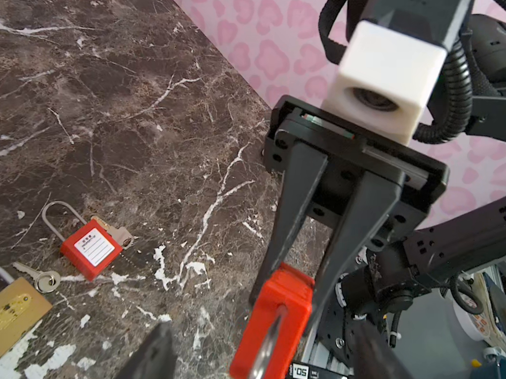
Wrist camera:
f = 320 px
- If the small key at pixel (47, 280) stays put, must the gripper move to the right to align with it? Write 1 for yes and 0 for no.
- 0
- Would advancing the gripper 0.42 m along its pointing direction carry the fingertips beyond the point level with the small key? Write 1 for yes and 0 for no.
- 1
- OK, so which way does the brass padlock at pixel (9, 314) need to be slid to line up with the gripper, left or right in this view?
- right
- If the gripper moves 0.1 m forward, will its fingertips undershoot the brass padlock? Write 1 for yes and 0 for no.
- 1
